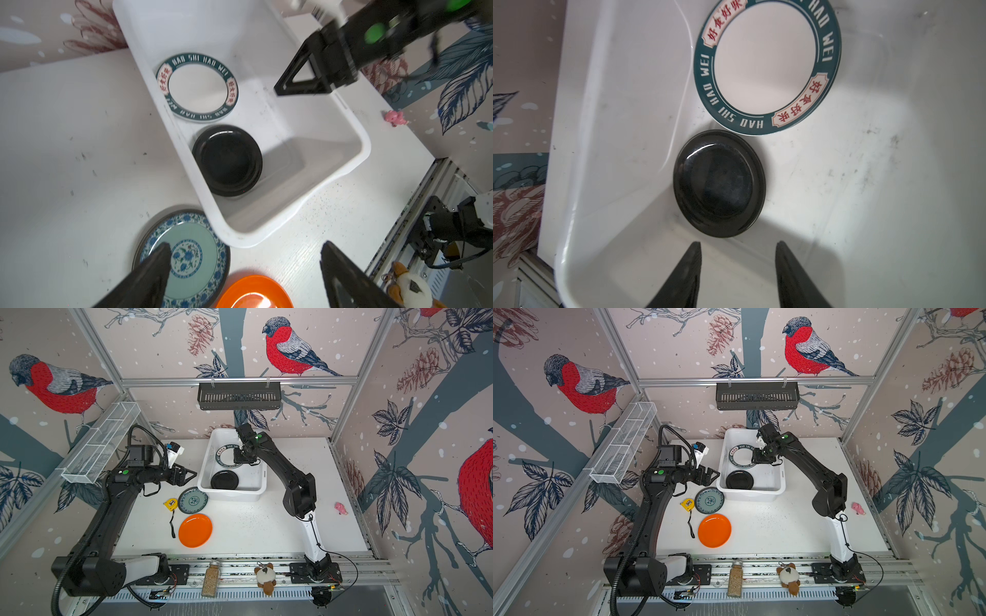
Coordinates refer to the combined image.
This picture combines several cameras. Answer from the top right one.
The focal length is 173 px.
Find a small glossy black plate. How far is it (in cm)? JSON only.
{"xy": [720, 184], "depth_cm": 26.8}
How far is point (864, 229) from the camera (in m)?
0.210
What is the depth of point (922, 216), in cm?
19.5
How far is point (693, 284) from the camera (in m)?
0.080
